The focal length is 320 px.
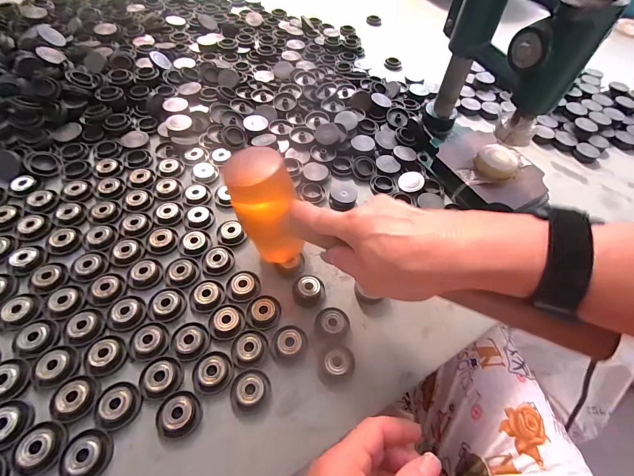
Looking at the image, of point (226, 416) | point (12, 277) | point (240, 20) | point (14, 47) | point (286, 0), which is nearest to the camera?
point (226, 416)

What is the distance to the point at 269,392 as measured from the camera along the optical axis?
27.6 cm

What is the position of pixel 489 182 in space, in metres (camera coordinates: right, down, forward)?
(0.215, -0.069, 0.388)

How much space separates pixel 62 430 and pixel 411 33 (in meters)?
0.814

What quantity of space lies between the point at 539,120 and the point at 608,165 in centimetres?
12.0

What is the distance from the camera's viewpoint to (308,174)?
407 millimetres

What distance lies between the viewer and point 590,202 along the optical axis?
16.55 inches

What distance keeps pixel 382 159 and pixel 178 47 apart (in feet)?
1.343

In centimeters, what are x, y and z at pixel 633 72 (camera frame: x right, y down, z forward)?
(73.5, -38.5, 70.3)

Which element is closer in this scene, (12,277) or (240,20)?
(12,277)

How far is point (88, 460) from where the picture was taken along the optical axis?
0.241 metres

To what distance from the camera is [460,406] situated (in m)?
0.361

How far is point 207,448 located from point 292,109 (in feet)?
1.348

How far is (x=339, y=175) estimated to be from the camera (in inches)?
16.54

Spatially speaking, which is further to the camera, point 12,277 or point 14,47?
point 14,47

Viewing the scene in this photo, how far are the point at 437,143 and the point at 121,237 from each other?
39.7 centimetres

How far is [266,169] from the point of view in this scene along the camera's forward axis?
0.266 metres

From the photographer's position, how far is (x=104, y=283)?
31.7 cm

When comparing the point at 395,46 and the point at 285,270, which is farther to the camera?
the point at 395,46

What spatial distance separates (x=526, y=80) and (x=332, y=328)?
30.7cm

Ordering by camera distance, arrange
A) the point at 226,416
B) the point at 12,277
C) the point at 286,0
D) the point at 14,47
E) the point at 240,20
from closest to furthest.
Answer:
the point at 226,416 → the point at 12,277 → the point at 14,47 → the point at 240,20 → the point at 286,0

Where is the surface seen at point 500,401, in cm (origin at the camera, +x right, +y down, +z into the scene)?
(19.9, 17.6, 34.3)

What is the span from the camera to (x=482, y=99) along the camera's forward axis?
0.524 metres
